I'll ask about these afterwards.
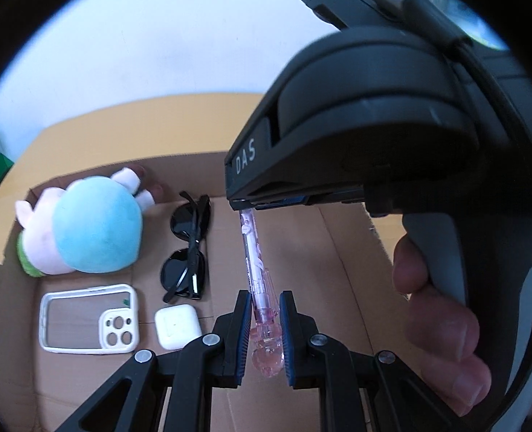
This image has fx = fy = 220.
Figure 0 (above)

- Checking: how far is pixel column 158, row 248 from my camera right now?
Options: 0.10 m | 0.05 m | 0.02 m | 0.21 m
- 0.21 m
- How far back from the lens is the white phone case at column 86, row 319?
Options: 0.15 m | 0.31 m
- 0.15 m
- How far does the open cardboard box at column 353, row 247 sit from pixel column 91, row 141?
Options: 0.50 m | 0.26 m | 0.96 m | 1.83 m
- 0.50 m
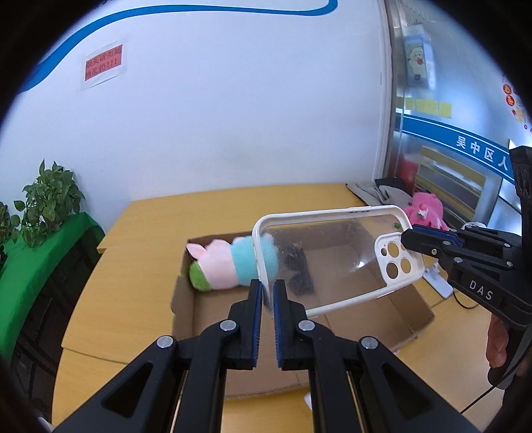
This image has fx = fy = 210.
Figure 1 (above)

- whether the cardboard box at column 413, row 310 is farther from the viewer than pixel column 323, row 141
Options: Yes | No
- No
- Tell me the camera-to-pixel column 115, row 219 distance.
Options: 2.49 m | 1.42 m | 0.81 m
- 0.81 m
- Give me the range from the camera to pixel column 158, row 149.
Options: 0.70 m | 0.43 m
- 0.70 m
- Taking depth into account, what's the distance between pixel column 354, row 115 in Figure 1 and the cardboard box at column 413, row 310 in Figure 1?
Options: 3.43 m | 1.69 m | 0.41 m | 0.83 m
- 0.83 m
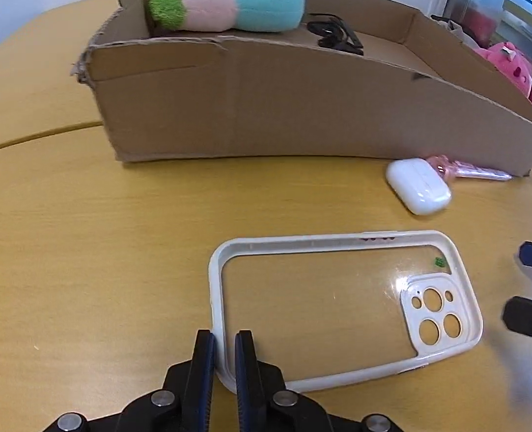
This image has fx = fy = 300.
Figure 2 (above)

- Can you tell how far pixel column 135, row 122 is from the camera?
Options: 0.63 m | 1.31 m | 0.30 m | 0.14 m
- 0.14 m
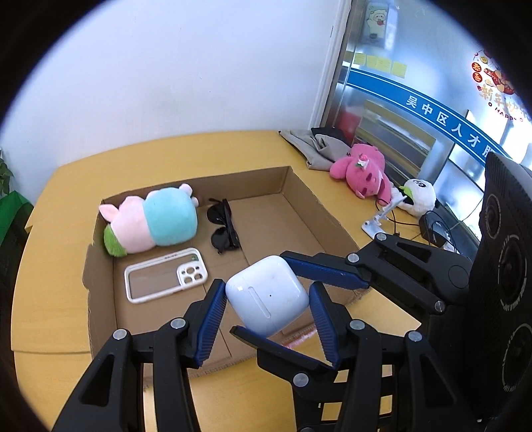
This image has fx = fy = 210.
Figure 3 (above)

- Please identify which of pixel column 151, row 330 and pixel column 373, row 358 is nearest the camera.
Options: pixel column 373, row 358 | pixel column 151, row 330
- pixel column 373, row 358
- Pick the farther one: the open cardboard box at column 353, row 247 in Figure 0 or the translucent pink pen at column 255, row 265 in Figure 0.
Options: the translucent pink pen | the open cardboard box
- the open cardboard box
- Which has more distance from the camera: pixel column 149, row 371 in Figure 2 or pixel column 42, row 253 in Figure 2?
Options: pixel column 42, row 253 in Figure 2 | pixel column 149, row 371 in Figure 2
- pixel column 42, row 253 in Figure 2
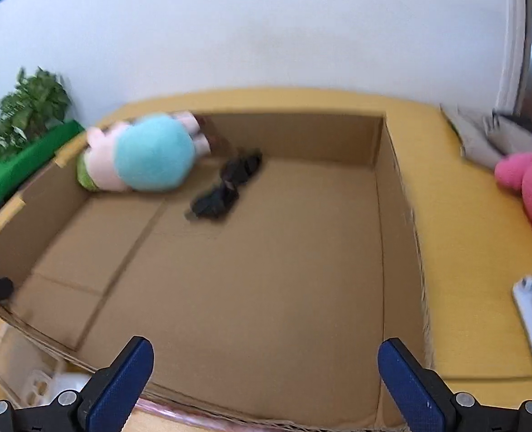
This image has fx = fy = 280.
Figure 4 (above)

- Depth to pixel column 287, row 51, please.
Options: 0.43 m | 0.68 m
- 0.68 m
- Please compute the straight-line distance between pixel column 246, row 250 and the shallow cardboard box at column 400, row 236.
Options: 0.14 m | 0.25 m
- 0.14 m
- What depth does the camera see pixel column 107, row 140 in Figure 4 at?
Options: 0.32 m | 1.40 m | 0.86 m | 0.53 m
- 0.32 m
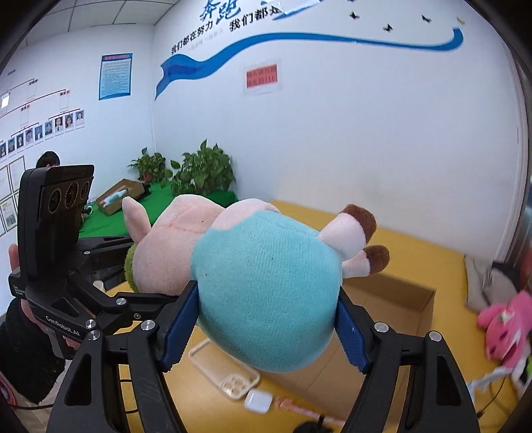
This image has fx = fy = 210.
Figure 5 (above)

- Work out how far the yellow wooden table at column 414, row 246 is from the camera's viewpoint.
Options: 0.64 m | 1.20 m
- 0.64 m
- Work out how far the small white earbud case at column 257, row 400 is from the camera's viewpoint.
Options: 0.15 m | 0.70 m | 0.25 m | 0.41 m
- 0.25 m
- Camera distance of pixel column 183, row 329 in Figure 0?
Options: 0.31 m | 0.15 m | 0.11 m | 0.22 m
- 0.15 m
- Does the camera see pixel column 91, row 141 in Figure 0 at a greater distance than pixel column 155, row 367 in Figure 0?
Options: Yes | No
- Yes
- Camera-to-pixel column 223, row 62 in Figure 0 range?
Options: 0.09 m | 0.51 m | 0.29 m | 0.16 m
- 0.51 m
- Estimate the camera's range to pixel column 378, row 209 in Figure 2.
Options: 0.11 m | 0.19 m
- 0.19 m
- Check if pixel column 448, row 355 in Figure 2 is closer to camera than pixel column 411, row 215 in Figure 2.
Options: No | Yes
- Yes
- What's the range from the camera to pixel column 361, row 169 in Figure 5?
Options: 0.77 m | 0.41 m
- 0.77 m
